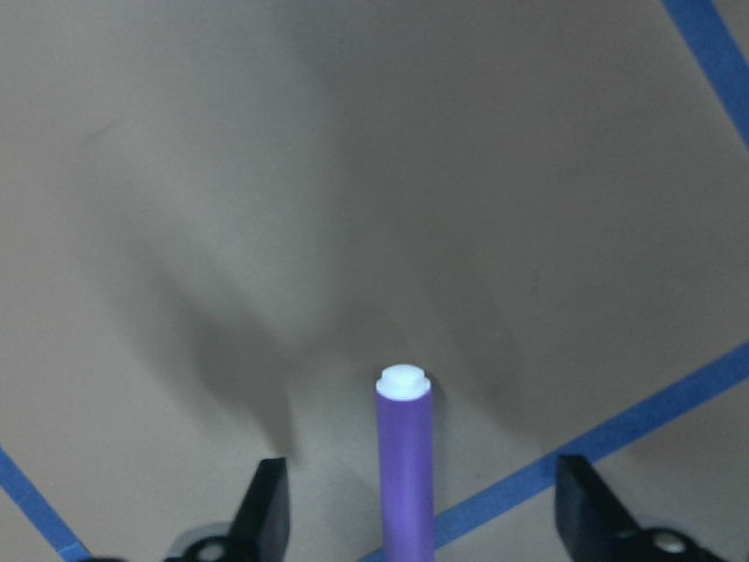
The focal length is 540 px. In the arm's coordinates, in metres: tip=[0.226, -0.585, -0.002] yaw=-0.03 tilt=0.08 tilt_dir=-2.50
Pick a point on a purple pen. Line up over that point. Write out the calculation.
Purple pen: at (404, 389)
Where the gripper would land: (419, 477)
Offset right in the image: about -0.004 m
Offset up in the image: about 0.030 m
Image right, in the arm's axes = (cos(yaw), sin(yaw)) = (cos(-0.03), sin(-0.03)) = (1.000, -0.030)
Image up, in the arm's axes = (-sin(yaw), cos(yaw)) = (0.030, 1.000)
Move = offset right * image right + offset up * image up = -0.004 * (1.000, -0.030) + 0.030 * (0.030, 1.000) = (-0.003, 0.030) m
New position = tip + move = (0.226, -0.585) + (-0.003, 0.030) = (0.223, -0.555) m
Distance to move = sqrt((-0.003)^2 + 0.030^2) = 0.030 m
Lined up before the move (within 0.02 m)? 0.030 >= 0.02, so no
